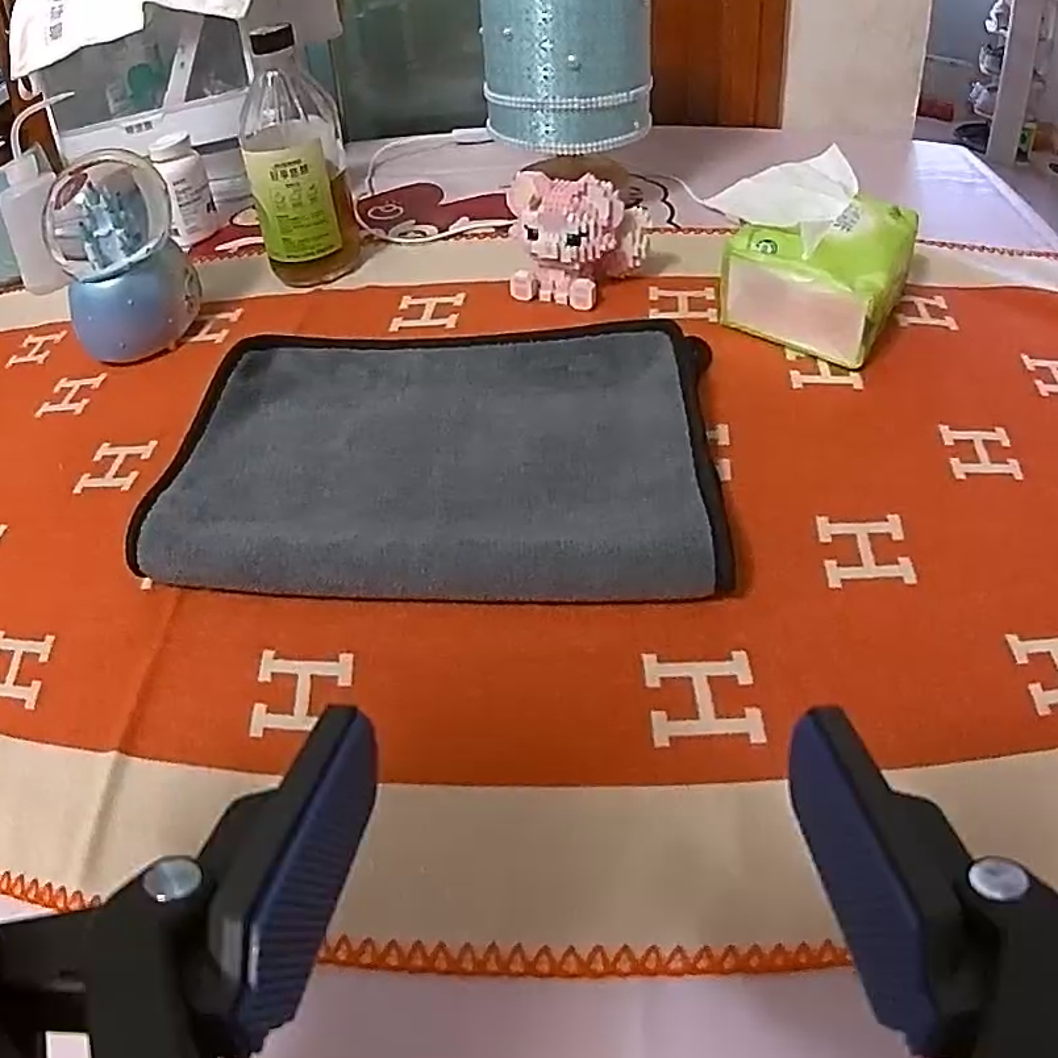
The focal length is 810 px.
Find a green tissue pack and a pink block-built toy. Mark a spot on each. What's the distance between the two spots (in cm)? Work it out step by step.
Green tissue pack: pixel (824, 300), depth ≈ 46.1 cm
Pink block-built toy: pixel (582, 234), depth ≈ 51.0 cm
Offset in the image plane ≈ 15.6 cm
Depth offset = 51.0 - 46.1 = 4.9 cm
Total distance = sqrt(offset in the image plane^2 + depth offset^2) = sqrt(15.6^2 + 4.9^2) = 16.4 cm
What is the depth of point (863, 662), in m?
0.340
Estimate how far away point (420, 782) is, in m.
0.308
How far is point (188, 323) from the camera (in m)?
0.532
